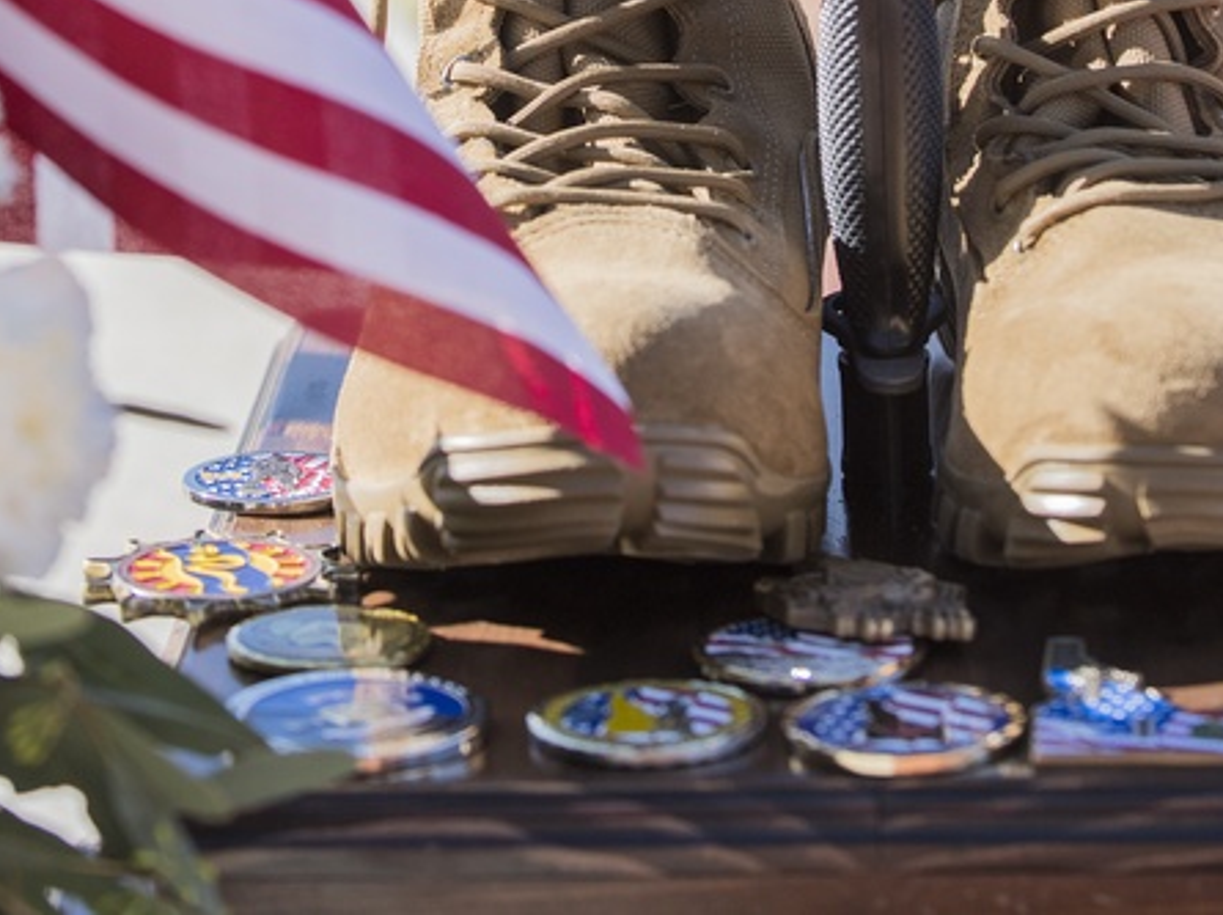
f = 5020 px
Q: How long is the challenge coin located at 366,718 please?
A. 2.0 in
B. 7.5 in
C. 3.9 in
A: A
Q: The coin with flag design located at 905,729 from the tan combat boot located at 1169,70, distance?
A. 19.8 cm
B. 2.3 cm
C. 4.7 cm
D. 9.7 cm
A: A
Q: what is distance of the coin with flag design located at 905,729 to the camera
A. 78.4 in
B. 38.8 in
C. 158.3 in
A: B
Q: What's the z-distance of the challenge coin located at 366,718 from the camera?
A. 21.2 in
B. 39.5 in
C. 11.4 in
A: B
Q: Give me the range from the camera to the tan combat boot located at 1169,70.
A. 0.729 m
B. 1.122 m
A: B
